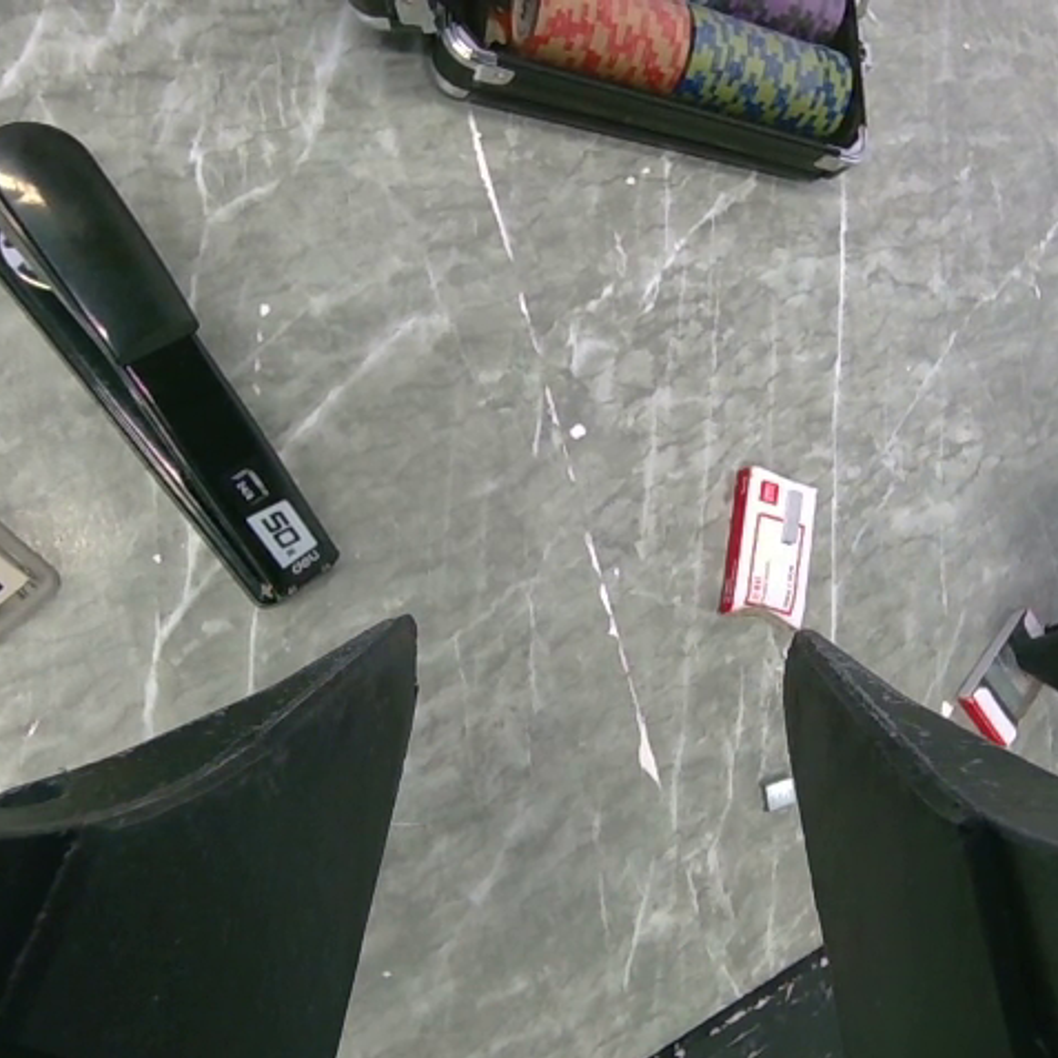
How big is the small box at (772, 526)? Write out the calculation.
Actual size ~ 6.2 cm
Edges: (761, 611), (779, 477)
Size in pixels = sqrt((779 - 761)**2 + (611 - 477)**2) = 135 px
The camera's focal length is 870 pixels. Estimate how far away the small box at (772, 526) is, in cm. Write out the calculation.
Distance = focal length * actual size / size in pixels = 870 * 6.2 / 135 = 40.0 cm
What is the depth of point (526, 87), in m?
0.34
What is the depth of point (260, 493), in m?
0.27
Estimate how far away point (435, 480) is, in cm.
33.4
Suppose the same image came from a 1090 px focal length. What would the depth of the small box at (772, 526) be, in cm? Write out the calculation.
Distance = focal length * actual size / size in pixels = 1090 * 6.2 / 135 = 50.1 cm
